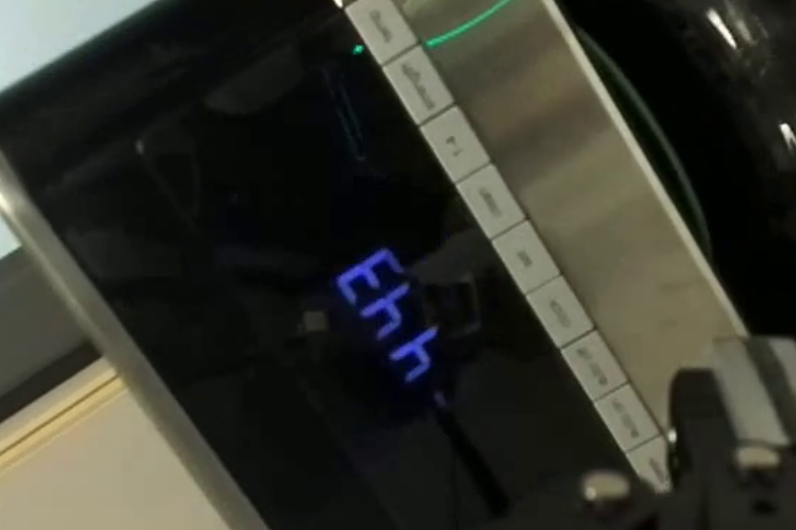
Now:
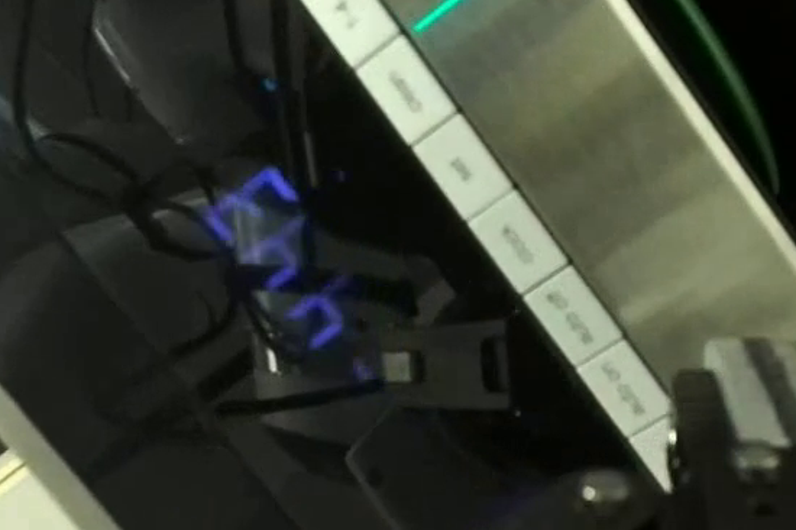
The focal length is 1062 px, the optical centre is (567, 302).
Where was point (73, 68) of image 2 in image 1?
[244, 168]
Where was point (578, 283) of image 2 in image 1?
[600, 342]
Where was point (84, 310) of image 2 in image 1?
[238, 346]
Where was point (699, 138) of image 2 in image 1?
[686, 245]
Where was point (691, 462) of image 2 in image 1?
on the gripper
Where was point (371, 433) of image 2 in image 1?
[442, 444]
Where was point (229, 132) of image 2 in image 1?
[357, 221]
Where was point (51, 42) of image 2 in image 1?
[230, 148]
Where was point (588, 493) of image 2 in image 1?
on the gripper
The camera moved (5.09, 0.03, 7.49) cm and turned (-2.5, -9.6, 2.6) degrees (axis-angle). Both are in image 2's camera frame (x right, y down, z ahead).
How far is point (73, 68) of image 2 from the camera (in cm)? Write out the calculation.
In image 1: (244, 168)
Lens distortion: small
With the camera's turn undone = (244, 168) rotated by (2.5, 9.6, -2.6) degrees = (423, 137)
Shift in x = 423 − 73 = 350 px
Pixels from centre = 423 − 567 = -144 px
Depth = (focal length × move right − pixels from centre × move ahead) ÷ shift = (1062 × 5.09 − (-144) × 7.49) ÷ 350 = (5405.58 − (-1078.56)) ÷ 350 = 6484.14 ÷ 350 = 18.5 cm
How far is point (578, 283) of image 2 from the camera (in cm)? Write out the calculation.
In image 1: (600, 342)
Lens distortion: small
With the camera's turn undone = (600, 342) rotated by (2.5, 9.6, -2.6) degrees = (781, 290)
Shift in x = 781 − 578 = 203 px
Pixels from centre = 781 − 567 = 214 px
Depth = (focal length × move right − pixels from centre × move ahead) ÷ shift = (1062 × 5.09 − 214 × 7.49) ÷ 203 = (5405.58 − 1602.86) ÷ 203 = 3802.72 ÷ 203 = 18.7 cm
